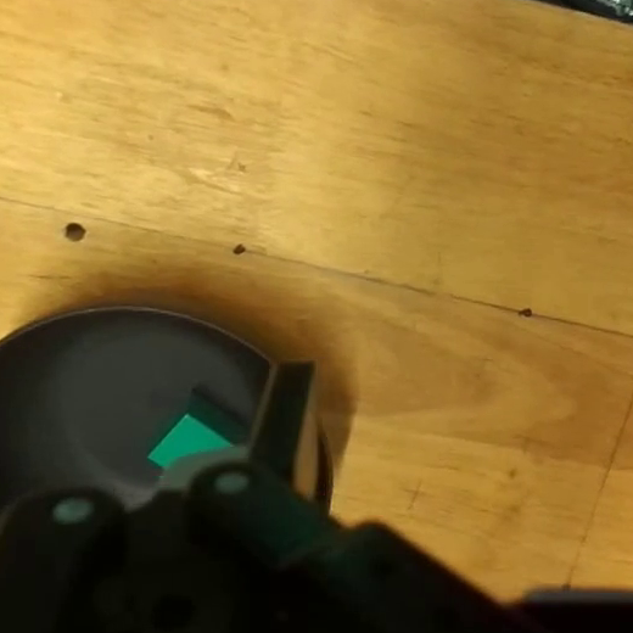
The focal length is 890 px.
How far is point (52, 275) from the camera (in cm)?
42.9
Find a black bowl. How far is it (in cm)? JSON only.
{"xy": [45, 392], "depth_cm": 43.0}
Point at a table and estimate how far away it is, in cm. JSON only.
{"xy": [458, 162], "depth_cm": 41.9}
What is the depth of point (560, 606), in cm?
9.5
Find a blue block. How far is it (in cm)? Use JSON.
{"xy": [190, 440], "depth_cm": 42.4}
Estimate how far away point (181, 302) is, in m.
0.436
